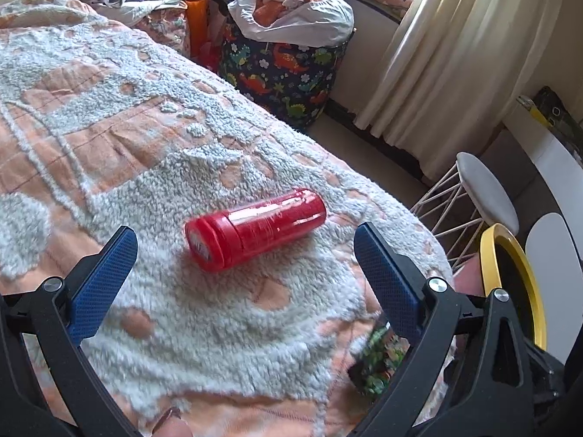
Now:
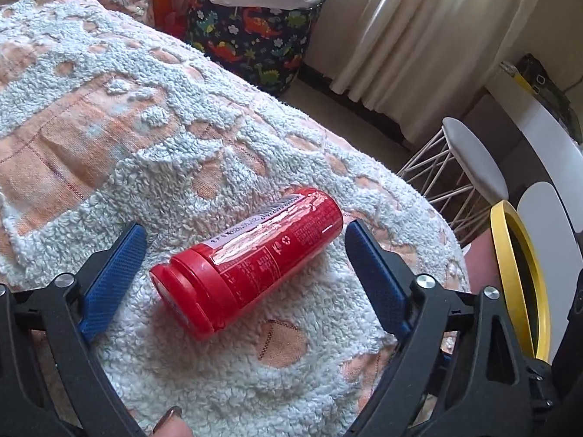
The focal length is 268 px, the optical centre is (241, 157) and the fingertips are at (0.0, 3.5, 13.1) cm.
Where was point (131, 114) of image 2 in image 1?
[180, 126]
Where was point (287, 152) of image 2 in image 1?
[292, 164]
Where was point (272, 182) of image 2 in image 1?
[277, 184]
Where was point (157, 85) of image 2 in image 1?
[199, 108]
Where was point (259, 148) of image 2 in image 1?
[270, 159]
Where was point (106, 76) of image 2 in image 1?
[160, 98]
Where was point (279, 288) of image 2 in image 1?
[274, 255]
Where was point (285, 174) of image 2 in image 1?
[288, 180]
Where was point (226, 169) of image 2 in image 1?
[244, 170]
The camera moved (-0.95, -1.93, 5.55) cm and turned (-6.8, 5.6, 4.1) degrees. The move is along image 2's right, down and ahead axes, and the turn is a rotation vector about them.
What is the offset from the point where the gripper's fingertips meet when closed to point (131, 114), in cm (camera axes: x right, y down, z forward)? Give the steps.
Same point in image 1: (180, 126)
Lens distortion: too large to triangulate
Estimated depth ~ 13.6 cm
Right of the camera ~ -6.0 cm
Down from the camera ~ -2.3 cm
From the fingertips = (right, down, depth) - fingertips = (-6.0, -2.3, 13.6) - (0.0, 3.5, 13.1) = (-6.0, -5.8, 0.5) cm
If I closed now, would that point be between the fingertips? no
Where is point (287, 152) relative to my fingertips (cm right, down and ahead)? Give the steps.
Same point in image 1: (292, 164)
Lens distortion: small
Corrected for the turn = (292, 164) rotated by (6.8, -5.6, -4.1) degrees = (265, 130)
Shift in x = 265 - 287 = -22 px
Pixels from centre = 265 - 241 = 24 px
Depth = (focal length * move right - pixels from centre * move ahead) / shift = (268 * (-0.95) - 24 * 5.55) / (-22) = (-254.6 - 133.2) / (-22) = -387.8 / (-22) = 17.6 cm
Right of the camera = (x - centre x) * depth / focal length = (287 - 241) * 17.6 / 268 = 3.0 cm
Down from the camera = (y - centre y) * depth / focal length = (152 - 157) * 17.6 / 268 = -0.3 cm
From the fingertips = (right, down, depth) - fingertips = (3.0, -0.3, 17.6) - (0.0, 3.5, 13.1) = (3.0, -3.8, 4.5) cm
If I closed now, would that point be between the fingertips? no
